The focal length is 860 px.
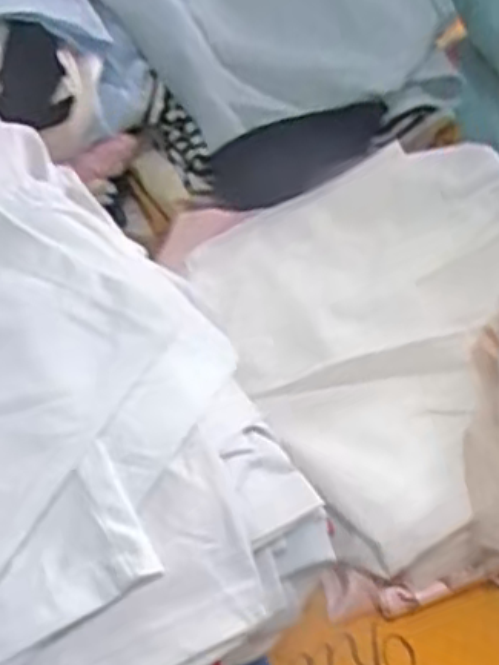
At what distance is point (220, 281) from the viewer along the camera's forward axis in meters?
0.580

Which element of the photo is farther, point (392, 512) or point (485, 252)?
point (485, 252)

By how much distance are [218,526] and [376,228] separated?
0.299m

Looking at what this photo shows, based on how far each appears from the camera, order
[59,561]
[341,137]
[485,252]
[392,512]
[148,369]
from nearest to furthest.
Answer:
1. [59,561]
2. [148,369]
3. [392,512]
4. [485,252]
5. [341,137]

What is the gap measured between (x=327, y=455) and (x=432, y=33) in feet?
1.270

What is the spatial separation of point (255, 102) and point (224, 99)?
0.023 m

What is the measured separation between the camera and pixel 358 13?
71.7cm

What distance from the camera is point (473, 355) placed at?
0.591m

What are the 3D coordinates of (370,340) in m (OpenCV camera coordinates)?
(0.077, 0.007, 0.561)

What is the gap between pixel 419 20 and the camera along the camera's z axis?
731 millimetres

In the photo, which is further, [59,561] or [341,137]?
[341,137]

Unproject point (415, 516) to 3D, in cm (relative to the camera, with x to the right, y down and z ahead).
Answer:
(9.7, 10.8, 49.6)

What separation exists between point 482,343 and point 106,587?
332 mm

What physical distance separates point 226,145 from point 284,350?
0.633 ft

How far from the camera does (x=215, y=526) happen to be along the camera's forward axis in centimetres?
37.9

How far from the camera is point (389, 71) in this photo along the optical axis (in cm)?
70.0

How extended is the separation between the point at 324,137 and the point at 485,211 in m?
0.132

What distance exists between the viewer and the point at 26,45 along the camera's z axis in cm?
59.6

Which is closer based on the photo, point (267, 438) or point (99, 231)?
point (267, 438)

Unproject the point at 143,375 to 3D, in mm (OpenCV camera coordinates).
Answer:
(-51, 21, 413)

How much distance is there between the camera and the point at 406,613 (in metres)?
0.502

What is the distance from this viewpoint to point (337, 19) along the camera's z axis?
707 millimetres

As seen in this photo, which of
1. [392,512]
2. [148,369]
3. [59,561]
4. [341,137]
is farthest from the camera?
[341,137]
